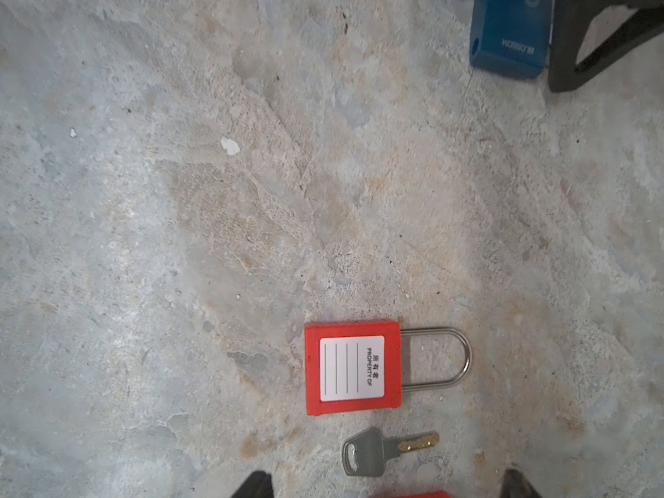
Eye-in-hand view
depth to the spot at pixel <282, 115>: 8 inches
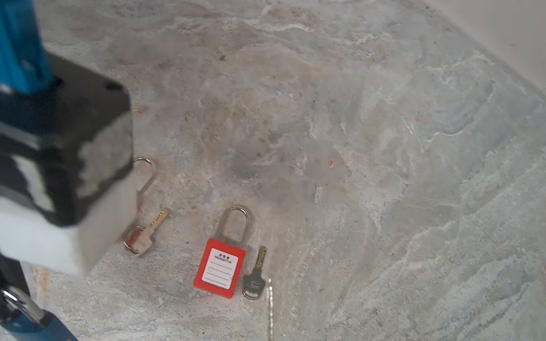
depth to the spot at pixel <395, 278>: 13 inches
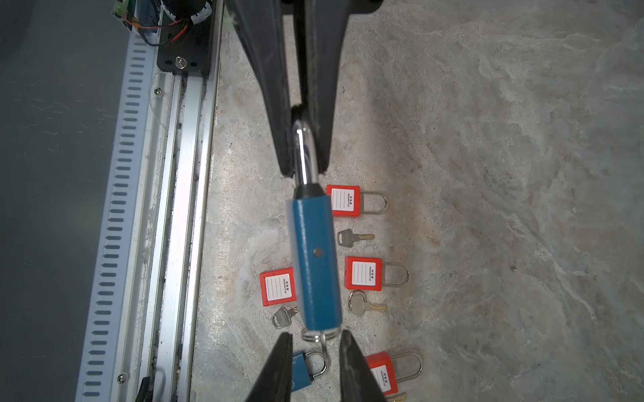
depth to the spot at pixel <459, 121>: 14 inches
